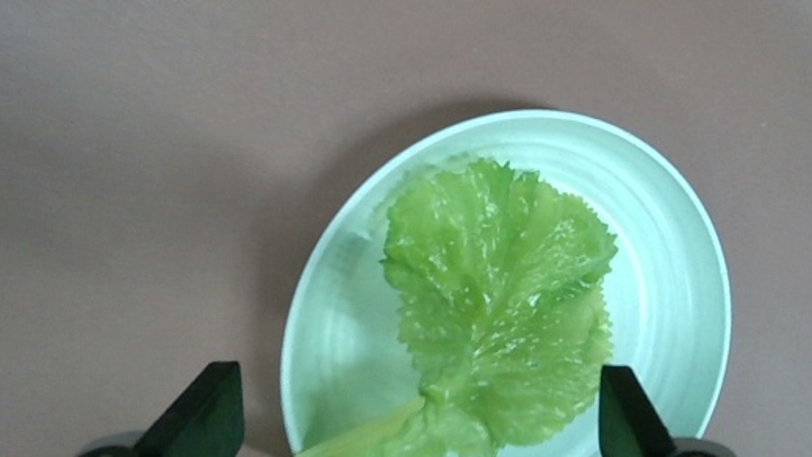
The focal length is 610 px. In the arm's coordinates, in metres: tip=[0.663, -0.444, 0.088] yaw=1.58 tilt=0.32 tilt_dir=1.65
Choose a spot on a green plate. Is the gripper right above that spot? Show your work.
Green plate: at (348, 373)
Where the gripper would land: (366, 309)
Offset right in the picture ≈ -0.009 m
Offset up in the picture ≈ -0.025 m
Picture right, in the arm's axes = (cos(yaw), sin(yaw)) = (cos(1.58), sin(1.58)) = (-0.009, 1.000)
Picture up, in the arm's axes = (-sin(yaw), cos(yaw)) = (-1.000, -0.009)
Move = offset right × picture right + offset up × picture up = -0.009 × (-0.009, 1.000) + (-0.025) × (-1.000, -0.009) = (0.025, -0.009) m
Target = tip + move = (0.663, -0.444) + (0.025, -0.009) = (0.688, -0.453) m
Distance to move = √(0.025² + (-0.009)²) = 0.027 m
Lined up (within 0.02 m)? 0.027 ≥ 0.02, so no
